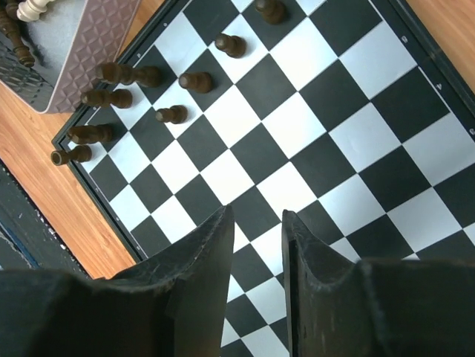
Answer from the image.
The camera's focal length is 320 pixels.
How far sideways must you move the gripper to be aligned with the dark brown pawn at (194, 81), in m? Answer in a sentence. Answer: It's 0.05 metres to the left.
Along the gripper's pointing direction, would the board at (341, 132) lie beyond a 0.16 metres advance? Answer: No.
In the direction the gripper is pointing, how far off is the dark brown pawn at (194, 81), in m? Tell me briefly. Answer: About 0.12 metres.
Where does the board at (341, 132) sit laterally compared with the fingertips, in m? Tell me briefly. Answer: Estimate: 0.06 metres to the right.
